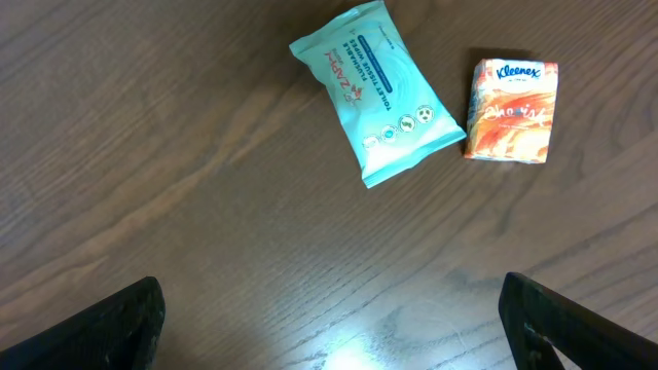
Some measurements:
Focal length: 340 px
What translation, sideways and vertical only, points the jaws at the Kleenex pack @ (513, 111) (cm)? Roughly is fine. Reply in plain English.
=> About 13 cm right and 2 cm up.
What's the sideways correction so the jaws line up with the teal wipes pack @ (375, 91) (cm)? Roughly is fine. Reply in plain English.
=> Around 4 cm right.
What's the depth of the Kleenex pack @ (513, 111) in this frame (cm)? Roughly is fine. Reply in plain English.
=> It's roughly 24 cm from the lens.
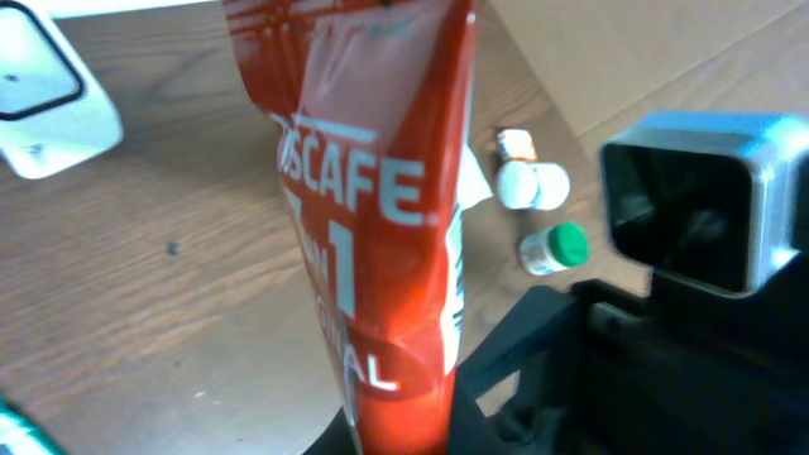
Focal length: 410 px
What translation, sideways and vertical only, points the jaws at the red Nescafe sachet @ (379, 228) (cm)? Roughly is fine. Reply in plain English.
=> About 0 cm left and 5 cm up.
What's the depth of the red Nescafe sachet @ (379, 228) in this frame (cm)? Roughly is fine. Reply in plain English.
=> It's roughly 6 cm from the lens.
